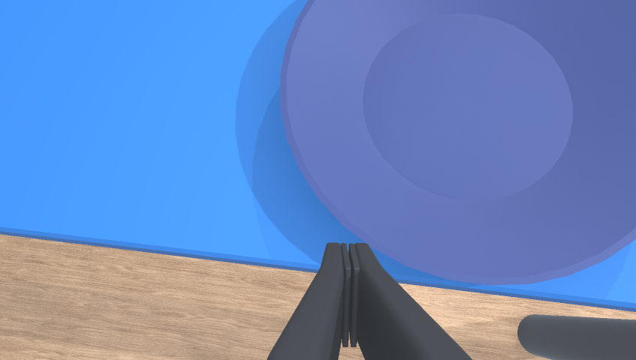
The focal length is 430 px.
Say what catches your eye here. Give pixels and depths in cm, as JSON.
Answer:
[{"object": "plate", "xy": [469, 130], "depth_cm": 20.5}]

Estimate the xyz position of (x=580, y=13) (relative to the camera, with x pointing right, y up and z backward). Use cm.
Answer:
(12.7, 8.1, -20.8)

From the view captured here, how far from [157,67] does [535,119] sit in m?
0.194

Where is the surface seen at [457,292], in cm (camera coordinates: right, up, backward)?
(33.1, -26.5, -101.3)

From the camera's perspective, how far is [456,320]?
99.5cm

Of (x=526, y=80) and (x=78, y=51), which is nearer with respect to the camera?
(x=526, y=80)

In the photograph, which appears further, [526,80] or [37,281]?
[37,281]

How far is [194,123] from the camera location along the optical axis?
0.720 feet

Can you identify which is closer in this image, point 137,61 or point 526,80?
point 526,80

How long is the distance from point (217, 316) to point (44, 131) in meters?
0.887

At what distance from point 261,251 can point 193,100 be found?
0.288 feet

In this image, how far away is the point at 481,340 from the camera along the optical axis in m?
0.980

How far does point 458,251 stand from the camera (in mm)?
175

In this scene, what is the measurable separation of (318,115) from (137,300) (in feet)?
3.337

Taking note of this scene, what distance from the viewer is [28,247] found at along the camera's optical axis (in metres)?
1.108

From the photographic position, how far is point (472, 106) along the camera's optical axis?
20.8 cm

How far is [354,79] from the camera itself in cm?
21.3

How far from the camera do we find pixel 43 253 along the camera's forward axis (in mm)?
1102
